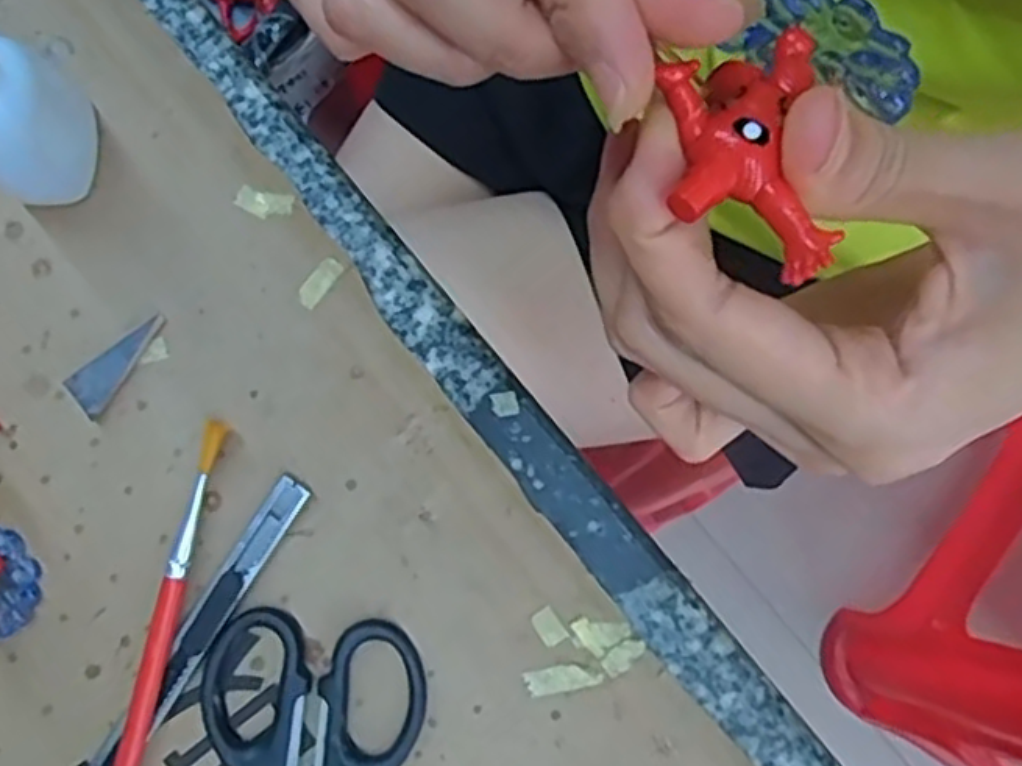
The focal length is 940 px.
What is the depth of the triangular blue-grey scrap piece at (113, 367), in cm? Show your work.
Edge pixels: (71, 396), (164, 320)
Real size: about 4.0 cm
Size in pixels = sqrt((164 - 71)^2 + (396 - 320)^2) = 120 px
Depth = focal length * real size / size in pixels = 940 * 4.0 / 120 = 31.3 cm
